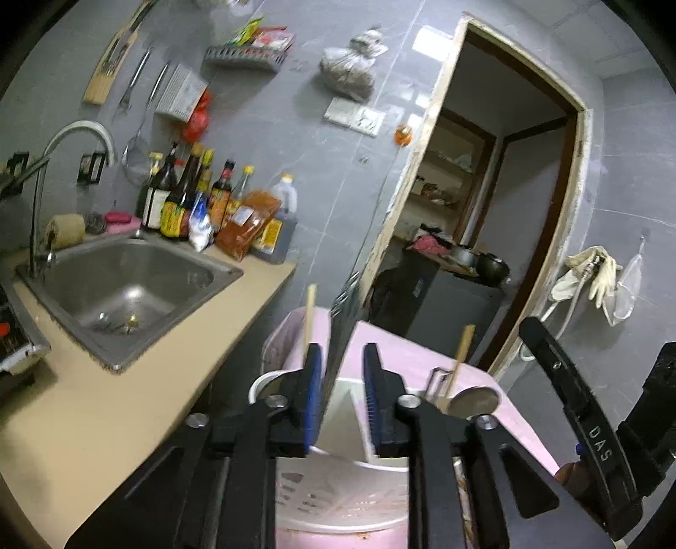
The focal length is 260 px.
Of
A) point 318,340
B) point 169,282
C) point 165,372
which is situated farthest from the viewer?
point 169,282

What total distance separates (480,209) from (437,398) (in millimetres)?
2079

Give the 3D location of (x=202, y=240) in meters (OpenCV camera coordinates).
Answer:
(-0.357, -0.116, 0.602)

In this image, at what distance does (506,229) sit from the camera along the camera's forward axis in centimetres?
142.0

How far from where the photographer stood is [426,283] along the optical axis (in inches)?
49.35

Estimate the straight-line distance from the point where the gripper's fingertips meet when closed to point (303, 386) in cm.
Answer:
4.3

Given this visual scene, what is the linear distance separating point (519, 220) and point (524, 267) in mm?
364

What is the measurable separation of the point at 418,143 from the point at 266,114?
490mm

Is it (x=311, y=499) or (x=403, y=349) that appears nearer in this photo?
(x=311, y=499)

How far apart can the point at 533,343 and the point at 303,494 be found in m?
0.171

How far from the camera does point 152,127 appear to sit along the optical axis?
496 mm

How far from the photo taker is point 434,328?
1.279 meters

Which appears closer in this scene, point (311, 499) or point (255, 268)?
point (311, 499)

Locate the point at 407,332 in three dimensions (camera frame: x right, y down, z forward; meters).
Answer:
(0.347, 0.243, 1.288)

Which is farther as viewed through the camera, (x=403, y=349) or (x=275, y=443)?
(x=403, y=349)

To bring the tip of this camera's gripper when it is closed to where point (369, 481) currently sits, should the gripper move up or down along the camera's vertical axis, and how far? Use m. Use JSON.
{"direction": "down", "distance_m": 0.071}

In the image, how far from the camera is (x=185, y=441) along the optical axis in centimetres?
5.6

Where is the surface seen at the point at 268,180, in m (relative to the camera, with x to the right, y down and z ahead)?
(-0.221, -0.324, 0.737)

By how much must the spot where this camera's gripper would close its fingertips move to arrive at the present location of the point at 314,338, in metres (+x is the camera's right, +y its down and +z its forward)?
(-0.042, 0.054, 0.300)

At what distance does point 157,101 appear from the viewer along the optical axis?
1.485 ft

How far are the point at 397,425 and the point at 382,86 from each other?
2.913ft

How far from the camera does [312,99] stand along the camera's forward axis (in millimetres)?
657

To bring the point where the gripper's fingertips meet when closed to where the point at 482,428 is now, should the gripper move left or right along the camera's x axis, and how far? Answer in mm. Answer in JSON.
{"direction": "right", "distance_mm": 44}

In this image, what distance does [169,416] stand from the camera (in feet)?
0.614

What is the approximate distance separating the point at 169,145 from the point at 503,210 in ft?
6.291

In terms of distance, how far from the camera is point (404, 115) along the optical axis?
2.197ft

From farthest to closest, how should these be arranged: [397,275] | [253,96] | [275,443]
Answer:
[397,275] > [253,96] > [275,443]
